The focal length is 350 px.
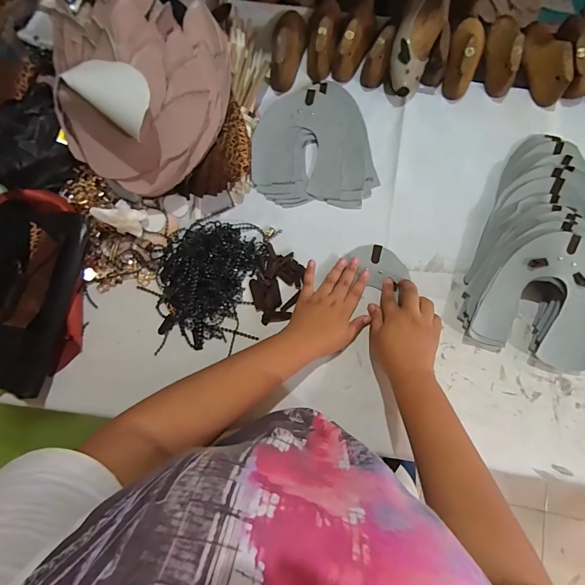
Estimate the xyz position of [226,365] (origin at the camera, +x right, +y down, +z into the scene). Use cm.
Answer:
(-7.3, 8.0, 38.0)

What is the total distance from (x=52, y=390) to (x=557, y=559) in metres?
1.518

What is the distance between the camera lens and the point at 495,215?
50.2 cm

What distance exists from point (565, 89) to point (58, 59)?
70.7 cm

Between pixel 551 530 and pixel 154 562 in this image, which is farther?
pixel 551 530

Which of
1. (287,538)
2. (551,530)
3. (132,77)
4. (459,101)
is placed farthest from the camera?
(551,530)

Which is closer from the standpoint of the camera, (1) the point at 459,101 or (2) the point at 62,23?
(2) the point at 62,23

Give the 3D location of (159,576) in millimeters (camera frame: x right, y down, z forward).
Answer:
(-57, 122, 149)

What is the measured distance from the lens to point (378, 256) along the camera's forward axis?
50.4 centimetres

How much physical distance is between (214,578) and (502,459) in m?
0.436

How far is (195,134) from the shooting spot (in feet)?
1.462

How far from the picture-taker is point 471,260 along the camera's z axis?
1.644 ft

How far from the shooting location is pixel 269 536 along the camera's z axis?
0.574 feet

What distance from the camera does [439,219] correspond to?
0.519 meters

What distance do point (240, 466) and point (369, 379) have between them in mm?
290

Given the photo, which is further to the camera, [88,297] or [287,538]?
[88,297]

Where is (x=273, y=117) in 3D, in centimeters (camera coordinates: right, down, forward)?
(-2.9, -27.0, 53.3)

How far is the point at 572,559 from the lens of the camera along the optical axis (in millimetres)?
1097

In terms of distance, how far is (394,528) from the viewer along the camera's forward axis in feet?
0.658

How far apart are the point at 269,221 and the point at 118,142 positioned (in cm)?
21.6

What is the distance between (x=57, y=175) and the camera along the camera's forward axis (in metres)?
0.487

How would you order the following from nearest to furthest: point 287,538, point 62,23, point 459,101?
point 287,538 → point 62,23 → point 459,101

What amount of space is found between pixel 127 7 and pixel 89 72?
0.108 m
